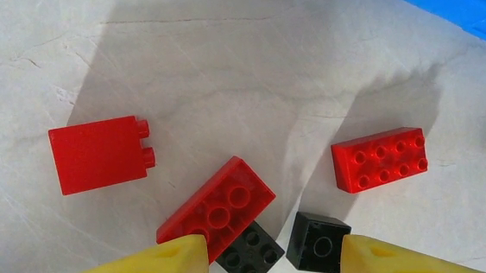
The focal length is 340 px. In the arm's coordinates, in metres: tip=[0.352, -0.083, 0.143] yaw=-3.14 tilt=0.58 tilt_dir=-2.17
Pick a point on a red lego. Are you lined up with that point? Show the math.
Red lego: at (230, 199)
Where the gripper would land: (207, 190)
Error right in the image ≈ 0.013 m
Error up in the image ≈ -0.006 m
Image right, in the arm's axes = (cos(yaw), sin(yaw)) = (cos(-3.14), sin(-3.14)) = (-1.000, -0.002)
Image up, in the arm's axes = (-sin(yaw), cos(yaw)) = (0.002, -1.000)
Move = error right × image right + error up × image up = 0.013 × (-1.000, -0.002) + (-0.006) × (0.002, -1.000) = (-0.013, 0.006) m
Goal = tip + move = (0.352, -0.083) + (-0.013, 0.006) = (0.339, -0.077) m
Distance to move = √((-0.013)² + 0.006²) = 0.014 m
Lined up (within 0.02 m)? 0.014 < 0.02, so yes
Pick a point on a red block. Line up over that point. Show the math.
Red block: at (100, 154)
Where the gripper would land: (207, 190)
Error right in the image ≈ -0.054 m
Error up in the image ≈ 0.023 m
Image right, in the arm's axes = (cos(yaw), sin(yaw)) = (cos(-3.14), sin(-3.14)) = (-1.000, -0.002)
Image up, in the arm's axes = (-sin(yaw), cos(yaw)) = (0.002, -1.000)
Move = error right × image right + error up × image up = -0.054 × (-1.000, -0.002) + 0.023 × (0.002, -1.000) = (0.054, -0.023) m
Goal = tip + move = (0.352, -0.083) + (0.054, -0.023) = (0.406, -0.106) m
Distance to move = √(0.054² + (-0.023)²) = 0.059 m
Lined up before the move (within 0.02 m)? 0.059 ≥ 0.02, so no
